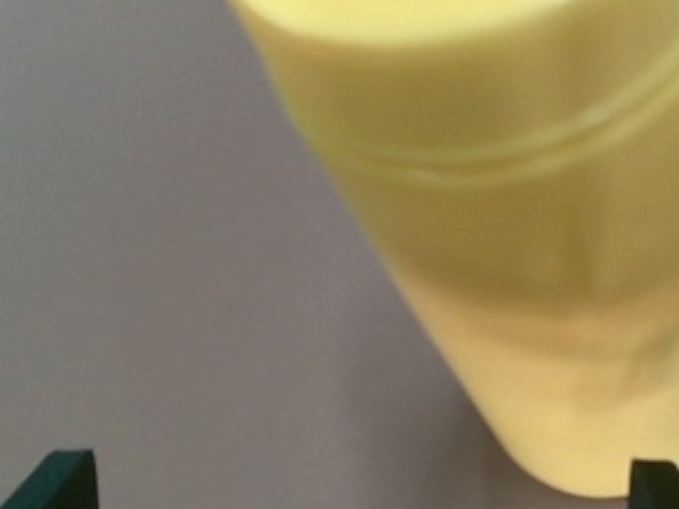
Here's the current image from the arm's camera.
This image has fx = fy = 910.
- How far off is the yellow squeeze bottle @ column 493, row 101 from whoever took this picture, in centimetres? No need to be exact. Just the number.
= 9
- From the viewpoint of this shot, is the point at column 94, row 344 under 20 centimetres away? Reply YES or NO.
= NO
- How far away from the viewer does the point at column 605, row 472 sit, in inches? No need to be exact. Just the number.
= 8
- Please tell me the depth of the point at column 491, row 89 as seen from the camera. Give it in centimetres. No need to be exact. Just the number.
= 9
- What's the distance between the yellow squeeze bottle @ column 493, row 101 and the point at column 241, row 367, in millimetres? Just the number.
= 192
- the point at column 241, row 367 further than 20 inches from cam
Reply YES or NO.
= NO
